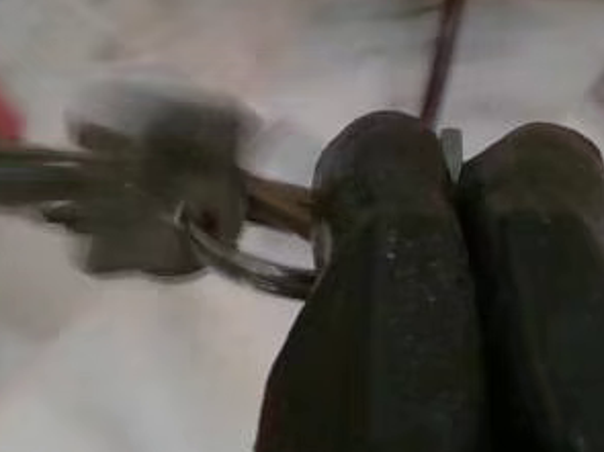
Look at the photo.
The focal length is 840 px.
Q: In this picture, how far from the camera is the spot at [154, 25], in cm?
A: 92.8cm.
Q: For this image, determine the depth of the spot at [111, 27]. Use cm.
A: 92.5cm.
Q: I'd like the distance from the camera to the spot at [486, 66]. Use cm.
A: 93.1cm.
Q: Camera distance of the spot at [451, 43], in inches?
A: 30.0in.
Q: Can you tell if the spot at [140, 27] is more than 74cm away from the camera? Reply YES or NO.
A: YES.
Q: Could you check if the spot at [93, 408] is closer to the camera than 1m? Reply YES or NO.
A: YES.
